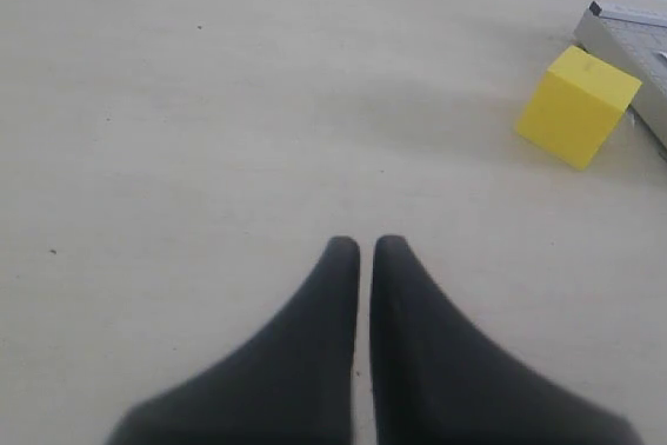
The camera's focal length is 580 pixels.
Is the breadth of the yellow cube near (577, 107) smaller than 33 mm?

No.

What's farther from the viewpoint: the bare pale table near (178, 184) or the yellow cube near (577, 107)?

The yellow cube.

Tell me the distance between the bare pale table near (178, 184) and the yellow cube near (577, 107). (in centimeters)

27.4 cm.

